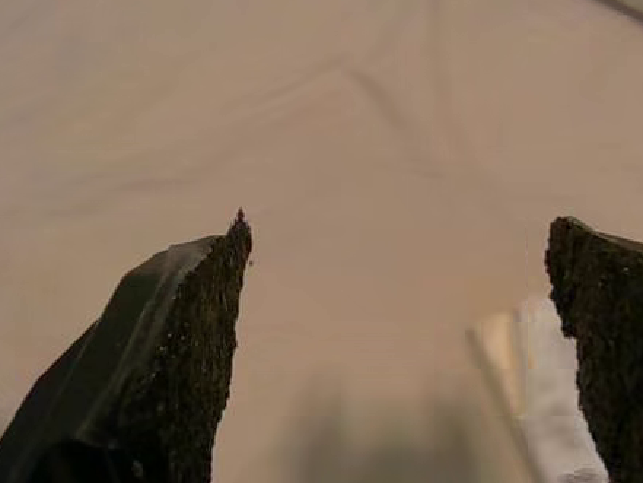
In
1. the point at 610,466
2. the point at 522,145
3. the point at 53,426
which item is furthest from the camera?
the point at 522,145

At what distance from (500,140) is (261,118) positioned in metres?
0.184

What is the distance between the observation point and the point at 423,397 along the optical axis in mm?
335

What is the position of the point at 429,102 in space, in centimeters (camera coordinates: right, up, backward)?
(8.1, 10.5, -44.2)

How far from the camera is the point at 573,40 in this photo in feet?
1.457

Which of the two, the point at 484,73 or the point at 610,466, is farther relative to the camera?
the point at 484,73

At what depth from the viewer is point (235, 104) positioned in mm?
479

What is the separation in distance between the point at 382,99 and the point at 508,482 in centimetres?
27.7

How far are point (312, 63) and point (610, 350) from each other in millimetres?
435

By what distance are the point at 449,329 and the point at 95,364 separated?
30.2cm

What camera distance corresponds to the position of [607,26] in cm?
44.3

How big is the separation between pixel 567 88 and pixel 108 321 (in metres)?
0.424

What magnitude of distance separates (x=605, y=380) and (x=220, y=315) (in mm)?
59

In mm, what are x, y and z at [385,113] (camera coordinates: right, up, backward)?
(48, 97, -445)

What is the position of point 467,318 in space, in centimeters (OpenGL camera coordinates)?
(8.6, -4.6, -35.1)

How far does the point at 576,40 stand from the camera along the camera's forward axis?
44.3 cm

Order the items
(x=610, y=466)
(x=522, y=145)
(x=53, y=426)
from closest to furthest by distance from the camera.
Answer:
(x=53, y=426)
(x=610, y=466)
(x=522, y=145)

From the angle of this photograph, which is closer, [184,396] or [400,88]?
[184,396]

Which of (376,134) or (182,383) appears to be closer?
(182,383)

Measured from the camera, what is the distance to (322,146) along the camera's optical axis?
440 millimetres

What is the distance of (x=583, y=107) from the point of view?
41.3 centimetres

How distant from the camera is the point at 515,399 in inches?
12.80

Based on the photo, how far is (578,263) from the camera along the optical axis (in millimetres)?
98
